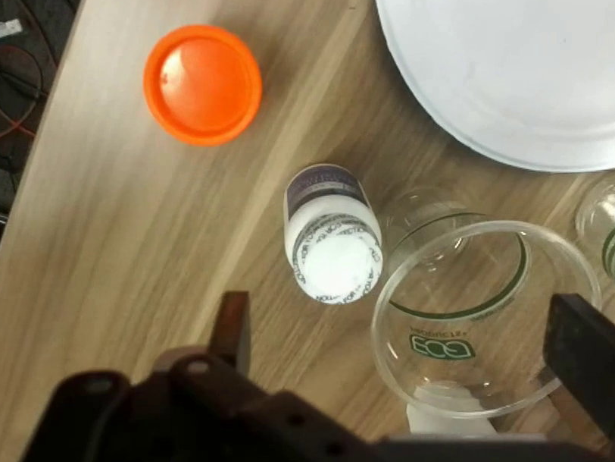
Q1. Okay, point (177, 281) versus point (315, 202): which one's closer to the camera?
(A) point (315, 202)
(B) point (177, 281)
A1. (A)

Q2. What's the camera depth reading for point (17, 284)?
(A) 58.9 cm
(B) 33.3 cm
(C) 18.9 cm
A2. (B)

Q3. Could you estimate how far point (333, 212) is from the camera?
(A) 13.5 cm
(B) 24.9 cm
A3. (B)

